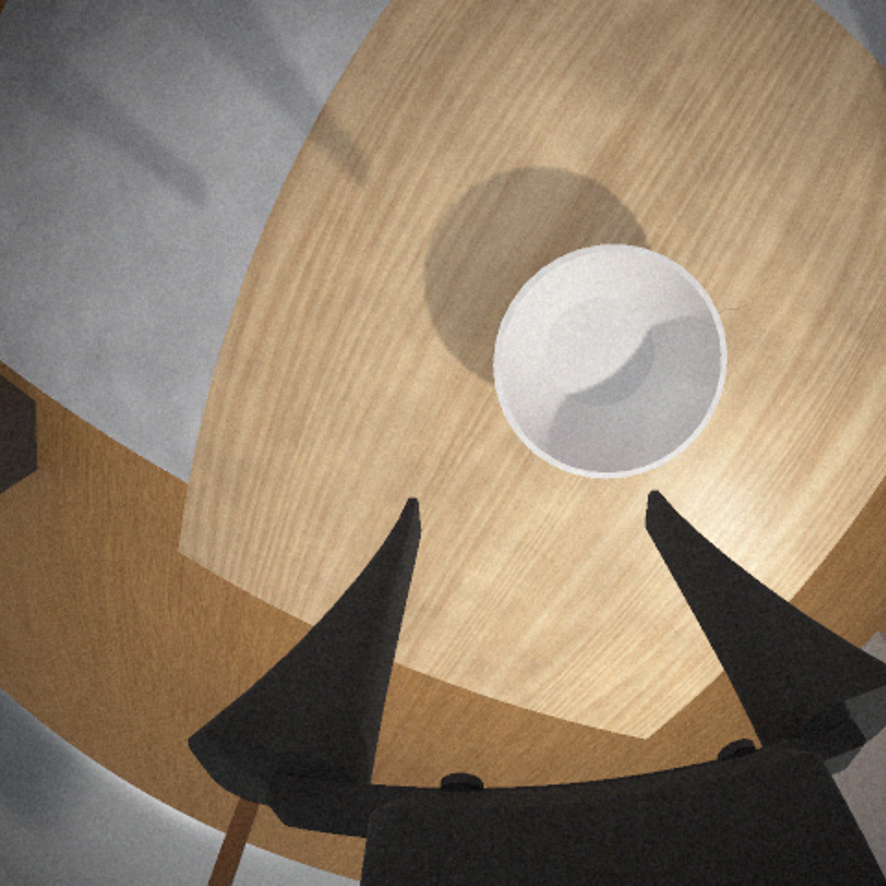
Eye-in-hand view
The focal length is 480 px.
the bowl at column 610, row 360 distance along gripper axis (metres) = 0.110
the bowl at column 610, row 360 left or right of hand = right
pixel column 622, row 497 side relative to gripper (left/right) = right
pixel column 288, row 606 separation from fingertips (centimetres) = 24.7
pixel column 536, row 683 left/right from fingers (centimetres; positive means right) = 1.8
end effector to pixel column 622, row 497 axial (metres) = 0.115
